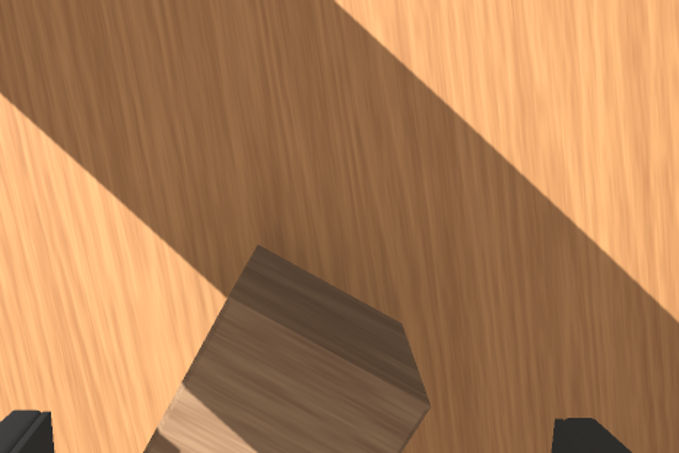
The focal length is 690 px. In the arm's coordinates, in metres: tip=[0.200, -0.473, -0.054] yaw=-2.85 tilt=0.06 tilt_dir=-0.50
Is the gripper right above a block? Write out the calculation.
Block: at (294, 399)
Spot straight below the gripper: (302, 400)
Error right in the picture ≈ -0.002 m
Error up in the picture ≈ 0.001 m
Picture right, in the arm's axes = (cos(yaw), sin(yaw)) = (cos(-2.85), sin(-2.85)) = (-0.958, -0.287)
Picture up, in the arm's axes = (-sin(yaw), cos(yaw)) = (0.287, -0.958)
Move = error right · picture right + error up · picture up = -0.002 · (-0.958, -0.287) + 0.001 · (0.287, -0.958) = (0.002, 0.000) m
Target = tip + move = (0.200, -0.473) + (0.002, 0.000) = (0.202, -0.473) m
Distance to move = √(0.002² + 0.000²) = 0.002 m
Lined up (within 0.02 m)? 0.002 < 0.02, so yes
